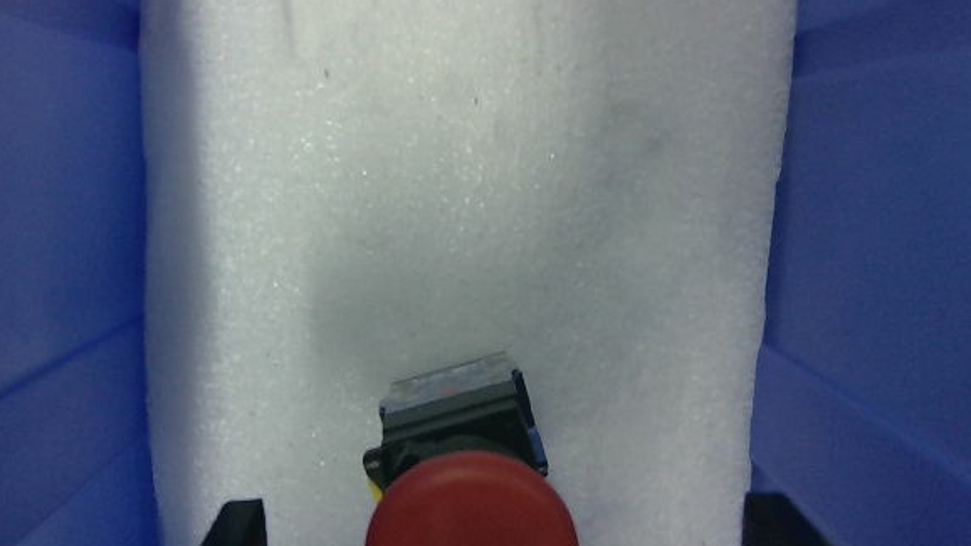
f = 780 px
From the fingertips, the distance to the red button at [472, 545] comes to 0.025 m.
